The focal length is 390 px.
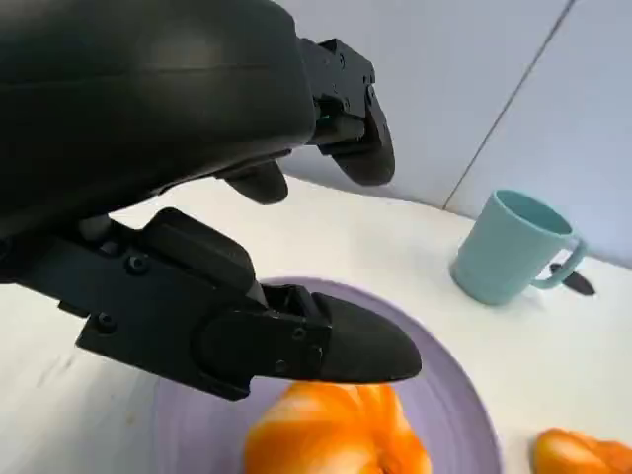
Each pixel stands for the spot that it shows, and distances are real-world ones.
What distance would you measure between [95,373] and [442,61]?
416 millimetres

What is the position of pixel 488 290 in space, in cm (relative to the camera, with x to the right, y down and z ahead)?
(16.5, 5.2, 38.3)

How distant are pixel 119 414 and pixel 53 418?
0.103 ft

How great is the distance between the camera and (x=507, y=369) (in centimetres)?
32.8

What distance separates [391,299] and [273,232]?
132mm

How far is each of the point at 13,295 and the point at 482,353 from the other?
35.6 centimetres

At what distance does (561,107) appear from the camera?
1.407ft

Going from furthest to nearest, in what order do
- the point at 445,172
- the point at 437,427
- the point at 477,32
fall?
the point at 445,172, the point at 477,32, the point at 437,427

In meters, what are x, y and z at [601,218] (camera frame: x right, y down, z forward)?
(0.380, -0.027, 0.521)

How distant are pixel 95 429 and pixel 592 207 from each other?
589mm

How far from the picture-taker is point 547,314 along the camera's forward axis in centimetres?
41.2

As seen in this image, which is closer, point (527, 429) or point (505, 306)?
point (527, 429)

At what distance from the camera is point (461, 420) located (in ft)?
0.832

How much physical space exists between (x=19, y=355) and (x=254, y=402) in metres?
0.138

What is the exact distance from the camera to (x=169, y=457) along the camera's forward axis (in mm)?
182

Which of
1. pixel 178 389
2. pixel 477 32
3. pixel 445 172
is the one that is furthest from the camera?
pixel 445 172

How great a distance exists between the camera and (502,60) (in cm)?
40.3

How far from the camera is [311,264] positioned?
36.3cm

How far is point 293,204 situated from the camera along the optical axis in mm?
439

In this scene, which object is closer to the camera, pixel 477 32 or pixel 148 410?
pixel 148 410

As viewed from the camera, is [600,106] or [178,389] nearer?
[178,389]

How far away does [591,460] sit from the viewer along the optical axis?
237 mm

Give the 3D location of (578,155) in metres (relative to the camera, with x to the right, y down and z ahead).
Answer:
(0.310, -0.101, 0.465)
